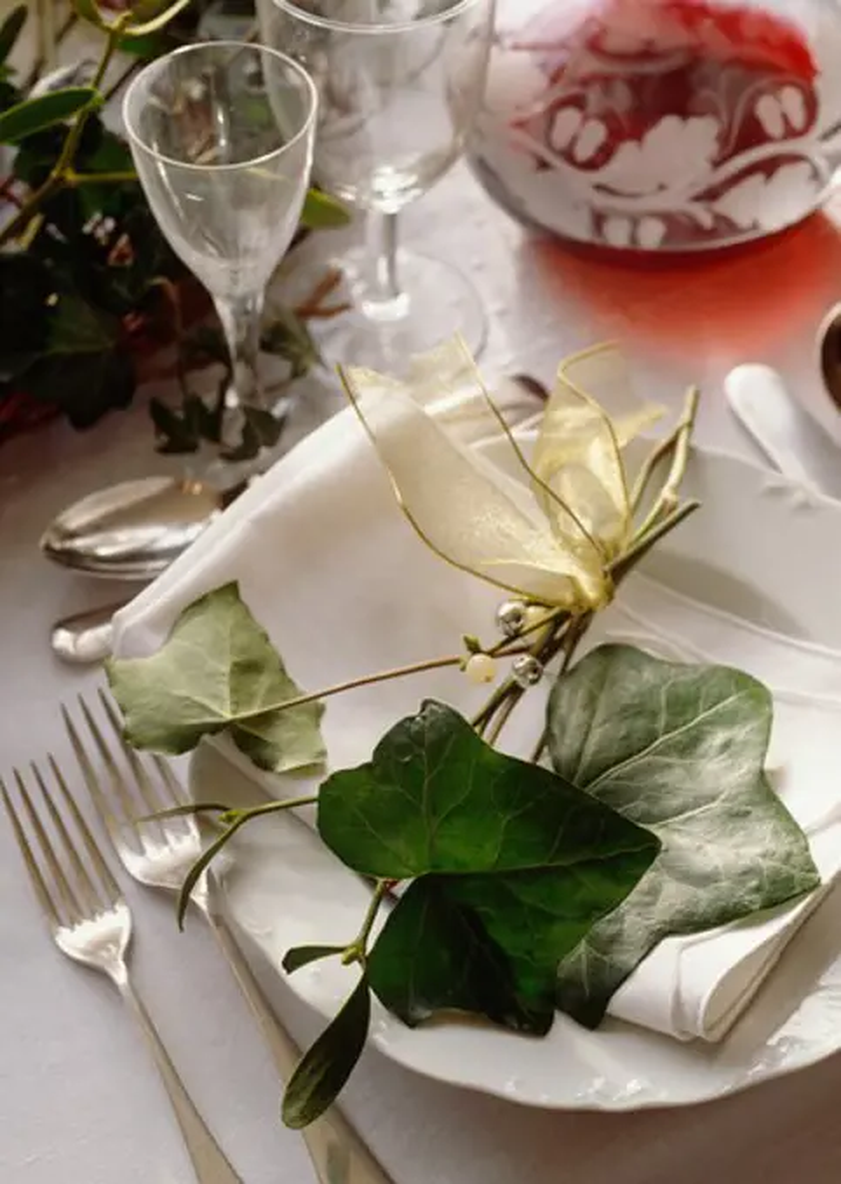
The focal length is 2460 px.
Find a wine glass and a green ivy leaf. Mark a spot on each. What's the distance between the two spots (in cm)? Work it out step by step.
Wine glass: pixel (228, 185), depth ≈ 74.1 cm
Green ivy leaf: pixel (681, 800), depth ≈ 63.8 cm
Offset across the image ≈ 21.7 cm
Depth offset = 74.1 - 63.8 = 10.3 cm
Distance = √(offset across the image² + depth offset²) = √(21.7² + 10.3²) = 24.0 cm
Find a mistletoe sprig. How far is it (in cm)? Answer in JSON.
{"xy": [439, 779], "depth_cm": 61.2}
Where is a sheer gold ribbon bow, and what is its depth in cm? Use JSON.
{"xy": [511, 491], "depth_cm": 72.9}
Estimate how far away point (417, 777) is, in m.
0.613
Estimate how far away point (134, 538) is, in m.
0.788
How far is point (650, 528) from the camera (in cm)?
71.0
